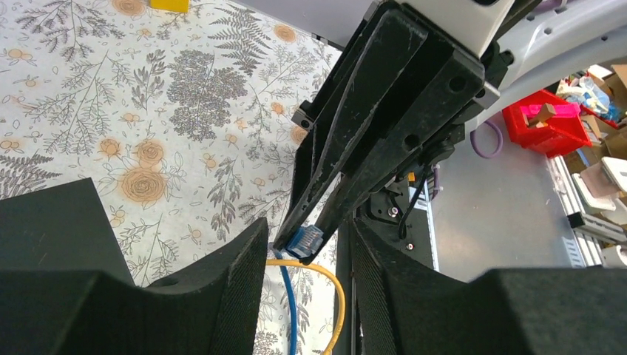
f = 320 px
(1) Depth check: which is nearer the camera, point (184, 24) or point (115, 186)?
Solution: Point (115, 186)
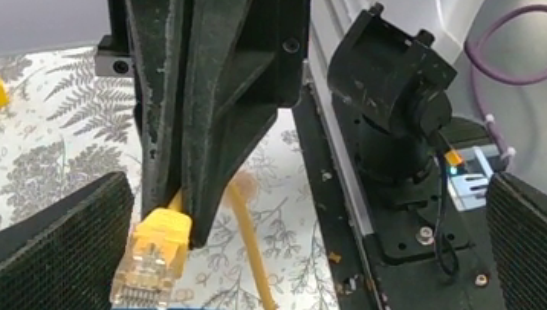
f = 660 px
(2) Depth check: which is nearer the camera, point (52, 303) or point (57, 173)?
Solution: Point (52, 303)
